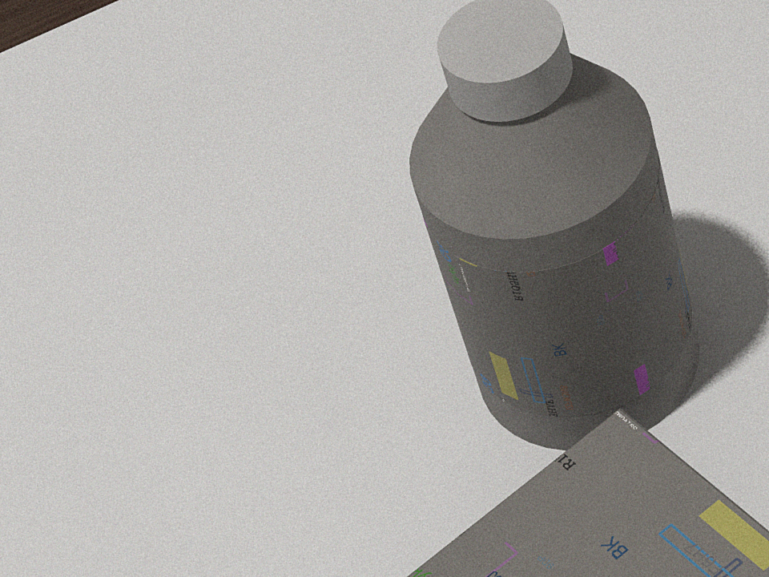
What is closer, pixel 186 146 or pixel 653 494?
pixel 653 494

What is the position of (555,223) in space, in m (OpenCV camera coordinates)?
(0.040, -0.015, 0.595)

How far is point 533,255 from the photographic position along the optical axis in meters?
0.601

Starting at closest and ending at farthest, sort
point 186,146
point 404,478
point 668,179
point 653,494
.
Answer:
point 653,494 → point 404,478 → point 668,179 → point 186,146

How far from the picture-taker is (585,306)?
24.27 inches

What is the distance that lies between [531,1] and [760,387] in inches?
5.15

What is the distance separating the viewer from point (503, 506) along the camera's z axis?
61.9 cm

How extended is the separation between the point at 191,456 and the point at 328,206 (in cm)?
9.3

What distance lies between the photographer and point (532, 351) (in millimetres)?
630

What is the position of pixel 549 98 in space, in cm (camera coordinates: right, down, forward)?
(3.9, -4.4, 58.7)

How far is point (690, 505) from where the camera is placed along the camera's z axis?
60.6 centimetres

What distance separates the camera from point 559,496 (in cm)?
61.7

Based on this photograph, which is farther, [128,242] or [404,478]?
[128,242]

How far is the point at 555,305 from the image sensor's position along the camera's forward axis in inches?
24.21

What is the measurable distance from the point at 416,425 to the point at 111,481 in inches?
3.37

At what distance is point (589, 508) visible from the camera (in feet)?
2.008

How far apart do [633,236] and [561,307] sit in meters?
0.025

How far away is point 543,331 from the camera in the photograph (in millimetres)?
623

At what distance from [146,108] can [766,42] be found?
0.629ft

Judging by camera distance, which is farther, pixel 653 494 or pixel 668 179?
pixel 668 179

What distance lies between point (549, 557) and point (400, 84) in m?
0.206

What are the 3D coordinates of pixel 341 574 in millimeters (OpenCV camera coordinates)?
(-11, 74, 651)

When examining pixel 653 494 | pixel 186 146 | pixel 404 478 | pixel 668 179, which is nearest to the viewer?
pixel 653 494
